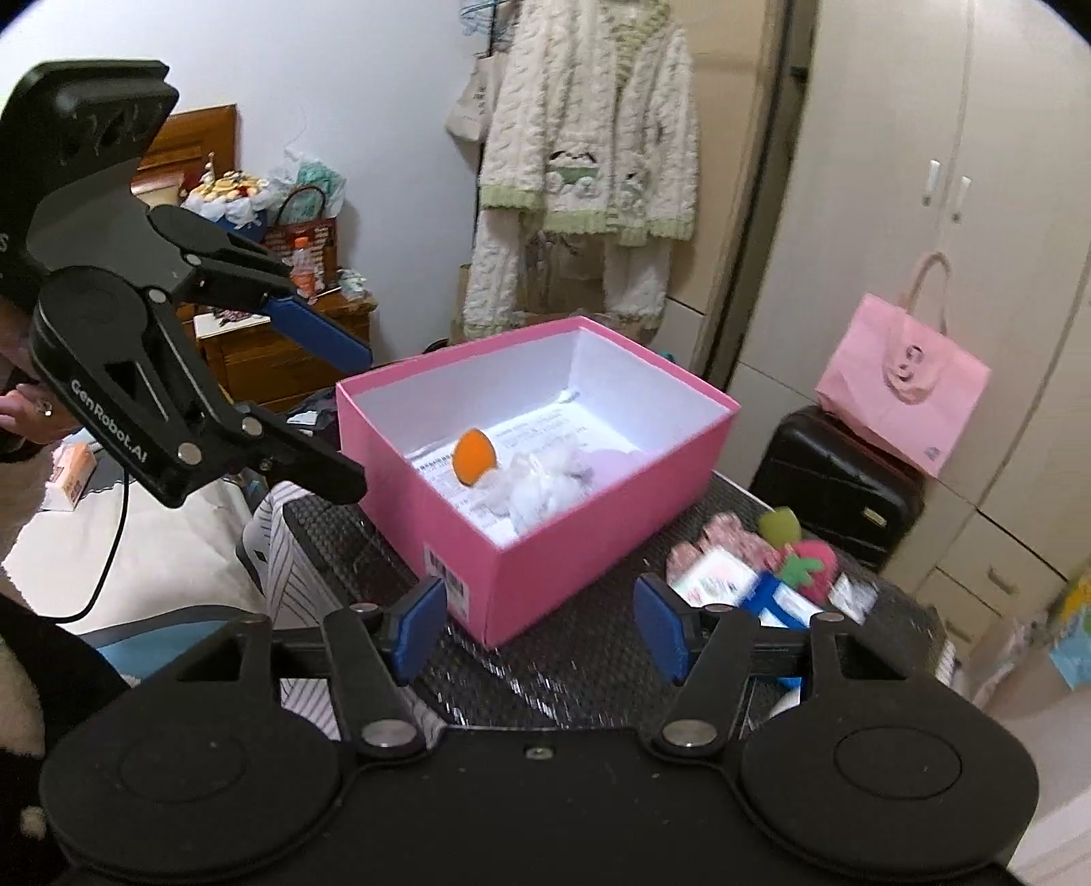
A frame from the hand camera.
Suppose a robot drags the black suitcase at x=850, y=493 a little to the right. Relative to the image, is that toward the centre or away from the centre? away from the centre
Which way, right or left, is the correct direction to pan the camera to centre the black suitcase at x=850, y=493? right
